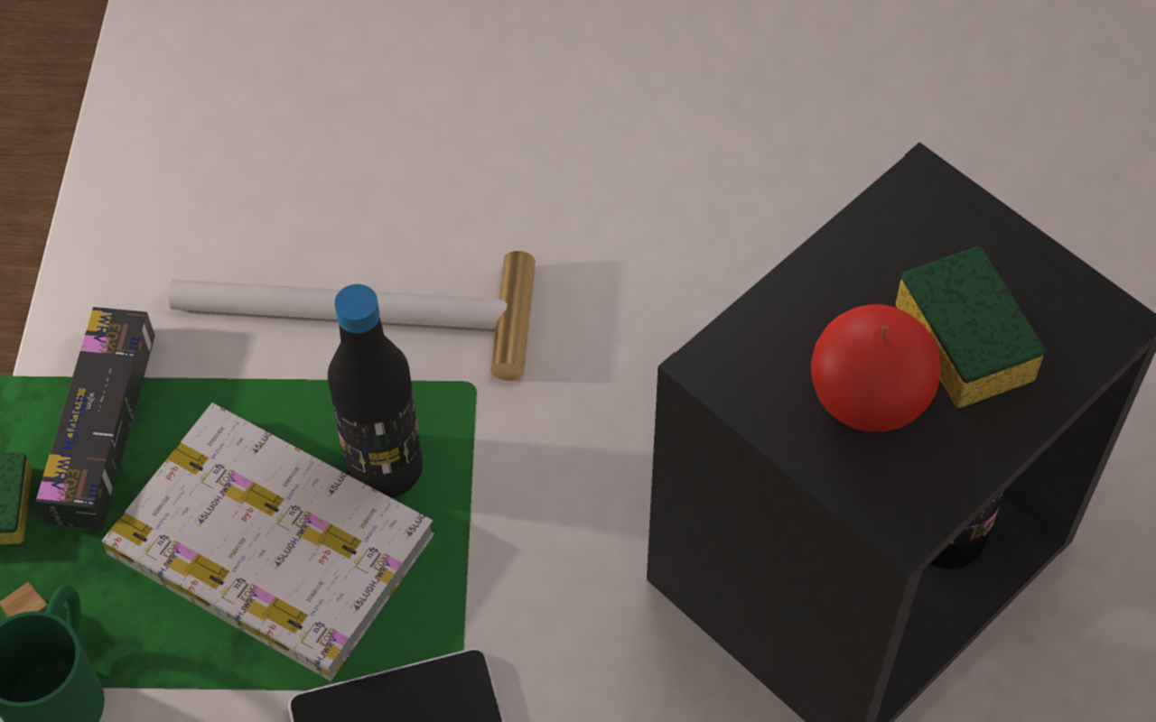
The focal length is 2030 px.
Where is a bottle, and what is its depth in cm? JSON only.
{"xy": [373, 398], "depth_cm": 145.9}
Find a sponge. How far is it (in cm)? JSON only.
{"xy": [972, 326], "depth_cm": 125.6}
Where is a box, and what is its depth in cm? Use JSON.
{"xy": [96, 419], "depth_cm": 157.7}
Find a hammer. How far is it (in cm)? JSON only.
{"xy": [392, 308], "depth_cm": 164.8}
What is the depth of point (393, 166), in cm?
175.5
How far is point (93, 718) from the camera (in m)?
1.470
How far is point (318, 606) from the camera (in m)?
1.506
